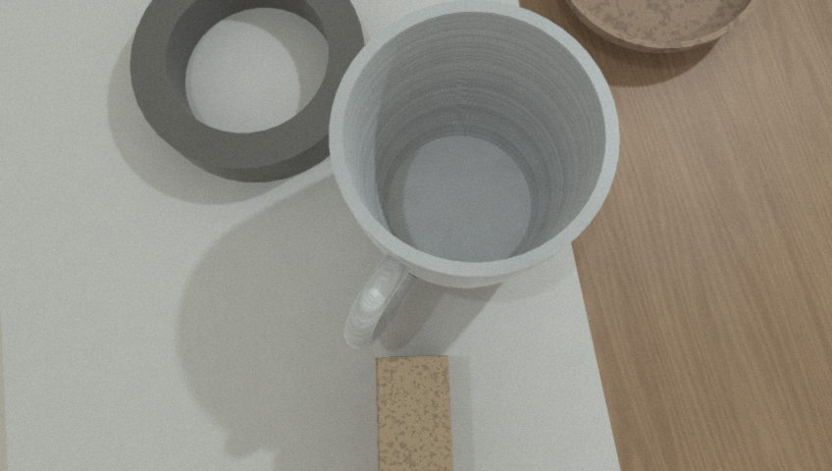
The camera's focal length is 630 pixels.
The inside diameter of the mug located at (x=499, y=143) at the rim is 8.4 centimetres.
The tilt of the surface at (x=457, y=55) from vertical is 2°.
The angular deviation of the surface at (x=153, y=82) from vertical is 90°.
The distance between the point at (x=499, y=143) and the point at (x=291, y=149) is 9.7 centimetres.
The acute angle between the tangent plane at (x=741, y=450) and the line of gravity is 90°.
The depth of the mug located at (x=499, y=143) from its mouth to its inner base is 9.8 centimetres.
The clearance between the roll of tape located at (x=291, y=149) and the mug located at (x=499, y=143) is 2.2 centimetres.
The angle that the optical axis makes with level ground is 79°.
